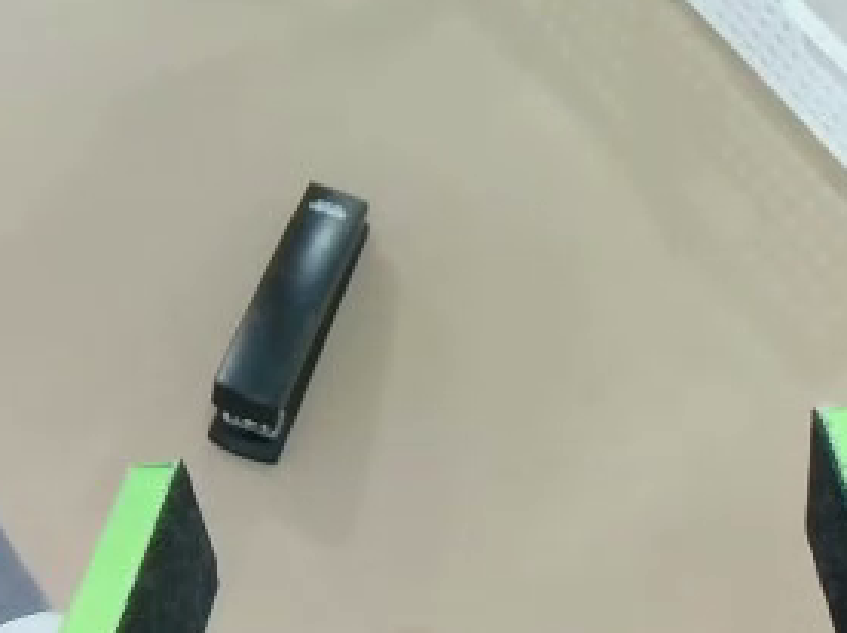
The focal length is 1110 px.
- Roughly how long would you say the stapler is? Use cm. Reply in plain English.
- The maximum extent of the stapler is roughly 11.9 centimeters.
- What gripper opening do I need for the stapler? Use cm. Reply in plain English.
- The real width of the stapler is roughly 3.4 centimeters.
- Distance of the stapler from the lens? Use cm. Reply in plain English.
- Measured from the camera, the stapler is 44.3 centimeters away.
